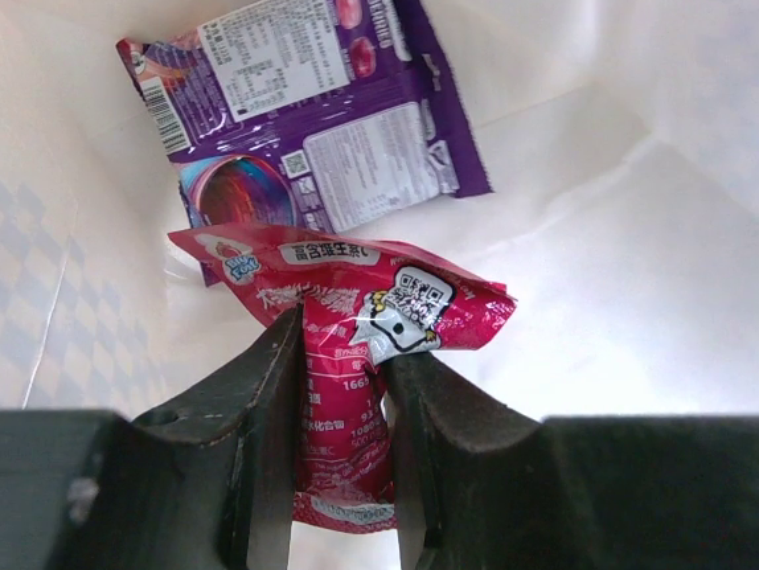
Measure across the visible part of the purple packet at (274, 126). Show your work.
Actual size ≈ 14.6 cm
Opposite edges: (175, 165), (446, 60)
Apparent size = √((446 - 175)² + (165 - 60)²) = 291 px
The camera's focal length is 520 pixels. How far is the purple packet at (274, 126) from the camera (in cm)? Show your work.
Depth = focal length · actual size / apparent size = 520 · 14.6 / 291 = 26.1 cm
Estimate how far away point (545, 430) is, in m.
0.034
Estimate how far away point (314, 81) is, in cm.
25.7
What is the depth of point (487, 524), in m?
0.048
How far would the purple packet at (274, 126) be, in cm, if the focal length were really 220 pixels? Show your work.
Depth = focal length · actual size / apparent size = 220 · 14.6 / 291 = 11.0 cm
